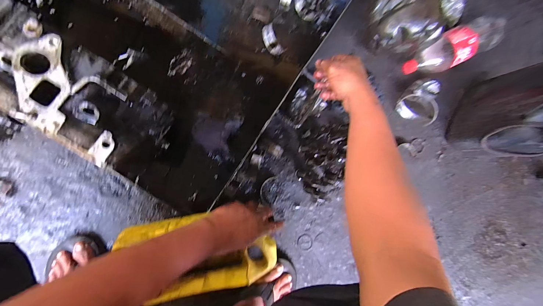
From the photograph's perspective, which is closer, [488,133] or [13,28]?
[13,28]

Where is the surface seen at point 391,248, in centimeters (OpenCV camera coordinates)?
(12.3, 9.7, 24.1)

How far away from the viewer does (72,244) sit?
483mm

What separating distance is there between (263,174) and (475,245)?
25.58 inches

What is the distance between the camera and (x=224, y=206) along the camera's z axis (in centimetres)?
39.4

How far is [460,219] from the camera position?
663 millimetres

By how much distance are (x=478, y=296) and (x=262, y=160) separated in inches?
28.99

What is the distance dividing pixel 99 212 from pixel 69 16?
1.412 feet

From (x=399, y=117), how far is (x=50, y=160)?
2.765 feet

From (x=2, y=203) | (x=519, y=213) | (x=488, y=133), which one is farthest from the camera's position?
(x=519, y=213)

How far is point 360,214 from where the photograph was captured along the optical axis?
283 millimetres

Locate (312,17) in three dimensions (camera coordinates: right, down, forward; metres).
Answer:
(0.101, -0.335, 0.580)

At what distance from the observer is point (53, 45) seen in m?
0.296

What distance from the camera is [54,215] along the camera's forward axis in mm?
500

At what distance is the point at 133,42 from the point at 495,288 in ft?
3.790

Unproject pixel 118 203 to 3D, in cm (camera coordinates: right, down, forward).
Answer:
(-34.0, 11.3, 52.3)

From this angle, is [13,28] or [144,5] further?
[144,5]

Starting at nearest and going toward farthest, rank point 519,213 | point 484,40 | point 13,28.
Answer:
point 13,28 < point 484,40 < point 519,213

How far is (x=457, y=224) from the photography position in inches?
26.26

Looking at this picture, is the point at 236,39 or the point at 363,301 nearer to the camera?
the point at 363,301

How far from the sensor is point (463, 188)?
0.662 m

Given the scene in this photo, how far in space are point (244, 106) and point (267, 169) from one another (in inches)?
6.44

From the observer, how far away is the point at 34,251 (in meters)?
0.489
